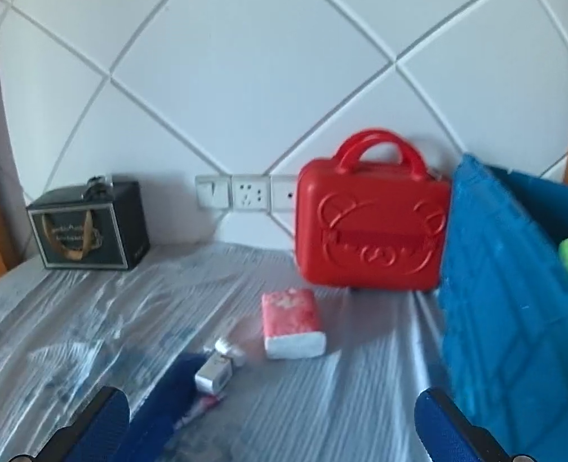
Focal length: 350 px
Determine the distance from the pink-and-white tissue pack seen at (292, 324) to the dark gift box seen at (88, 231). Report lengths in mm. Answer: 492 mm
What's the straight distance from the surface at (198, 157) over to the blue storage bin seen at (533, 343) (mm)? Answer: 695 mm
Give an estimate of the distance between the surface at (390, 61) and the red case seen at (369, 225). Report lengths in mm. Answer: 338 mm
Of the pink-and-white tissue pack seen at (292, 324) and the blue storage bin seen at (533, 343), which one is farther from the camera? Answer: The pink-and-white tissue pack
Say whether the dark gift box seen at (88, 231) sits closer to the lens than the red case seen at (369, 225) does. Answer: No
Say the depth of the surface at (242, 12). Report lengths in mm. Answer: 593 mm
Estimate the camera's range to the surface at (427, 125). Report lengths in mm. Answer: 664 mm
